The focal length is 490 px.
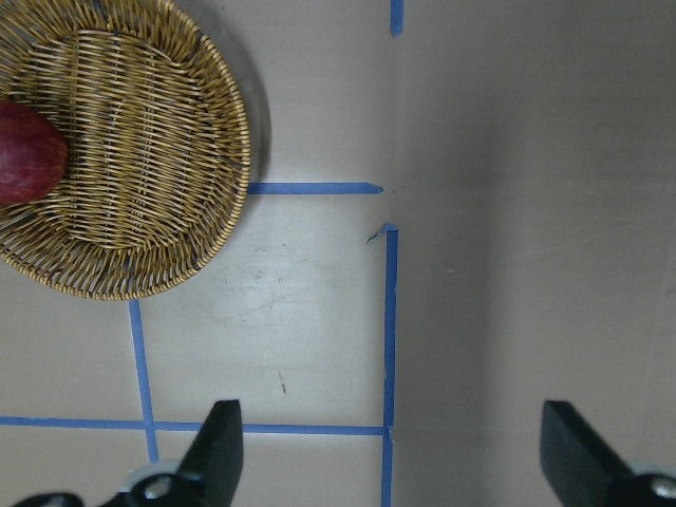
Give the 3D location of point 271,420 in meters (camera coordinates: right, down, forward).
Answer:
(-0.070, 0.166, 0.483)

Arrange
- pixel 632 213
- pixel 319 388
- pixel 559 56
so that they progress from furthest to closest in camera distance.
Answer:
pixel 319 388
pixel 632 213
pixel 559 56

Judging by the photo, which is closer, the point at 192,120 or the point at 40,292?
the point at 192,120

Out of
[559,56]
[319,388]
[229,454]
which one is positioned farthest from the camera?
[319,388]

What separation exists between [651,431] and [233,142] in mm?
457

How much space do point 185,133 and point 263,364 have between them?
22.3 centimetres

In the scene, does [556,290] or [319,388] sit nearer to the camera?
[556,290]

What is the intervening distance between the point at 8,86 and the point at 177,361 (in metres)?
0.278

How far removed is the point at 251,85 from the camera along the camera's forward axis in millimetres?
410

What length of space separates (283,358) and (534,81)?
0.325m

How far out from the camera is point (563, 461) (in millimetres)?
130

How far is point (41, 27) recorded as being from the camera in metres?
0.381

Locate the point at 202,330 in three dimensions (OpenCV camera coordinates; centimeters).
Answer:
(-13.4, 7.4, 46.6)

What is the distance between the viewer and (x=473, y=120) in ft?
1.305

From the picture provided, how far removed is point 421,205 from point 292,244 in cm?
11.9

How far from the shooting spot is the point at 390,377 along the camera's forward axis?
0.460 m

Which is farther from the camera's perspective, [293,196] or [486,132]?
[293,196]

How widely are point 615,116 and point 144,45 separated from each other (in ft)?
1.241

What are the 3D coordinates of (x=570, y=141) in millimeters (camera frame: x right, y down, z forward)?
(185, -90, 395)

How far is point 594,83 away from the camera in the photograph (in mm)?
384

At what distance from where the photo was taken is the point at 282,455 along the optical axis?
491 millimetres

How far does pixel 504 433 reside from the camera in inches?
18.31

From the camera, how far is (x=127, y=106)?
0.400m
